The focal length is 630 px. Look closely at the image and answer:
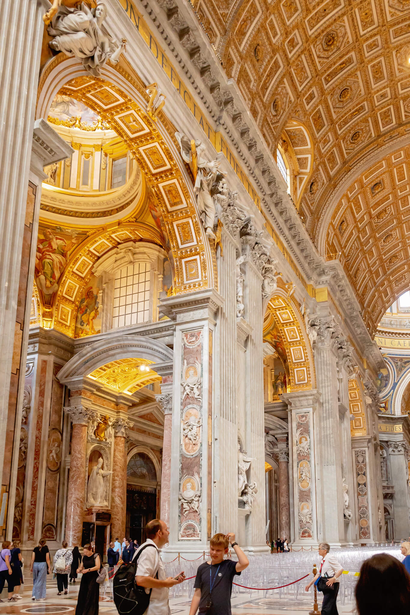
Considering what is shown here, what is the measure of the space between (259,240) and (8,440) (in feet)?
30.1

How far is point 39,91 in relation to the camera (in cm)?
728

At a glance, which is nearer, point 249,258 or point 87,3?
point 87,3

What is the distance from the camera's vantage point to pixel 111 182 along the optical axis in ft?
56.0

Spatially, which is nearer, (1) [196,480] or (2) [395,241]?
(1) [196,480]

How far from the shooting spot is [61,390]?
52.5ft

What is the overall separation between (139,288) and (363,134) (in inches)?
406

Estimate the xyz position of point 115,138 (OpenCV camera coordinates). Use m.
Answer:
(-2.45, -4.61, 17.08)

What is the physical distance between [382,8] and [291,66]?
3.42m

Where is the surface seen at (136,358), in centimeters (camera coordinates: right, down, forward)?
(-172, 128, 1566)

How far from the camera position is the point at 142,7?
9.77 metres

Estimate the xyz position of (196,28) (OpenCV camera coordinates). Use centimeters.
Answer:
(-15, -475, 1065)

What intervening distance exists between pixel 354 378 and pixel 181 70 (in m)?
17.9

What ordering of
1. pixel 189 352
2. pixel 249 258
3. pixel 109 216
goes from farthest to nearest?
1. pixel 109 216
2. pixel 249 258
3. pixel 189 352

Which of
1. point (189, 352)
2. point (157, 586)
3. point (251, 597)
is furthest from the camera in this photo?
point (189, 352)

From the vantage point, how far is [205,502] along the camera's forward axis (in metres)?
10.2

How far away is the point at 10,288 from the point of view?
5.70 m

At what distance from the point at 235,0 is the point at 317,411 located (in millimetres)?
12031

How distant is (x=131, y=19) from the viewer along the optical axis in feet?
30.6

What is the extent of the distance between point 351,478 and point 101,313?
11482mm

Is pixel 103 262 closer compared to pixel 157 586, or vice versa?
pixel 157 586

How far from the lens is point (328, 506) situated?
61.2 feet

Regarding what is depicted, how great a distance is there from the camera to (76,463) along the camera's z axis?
15.4 m
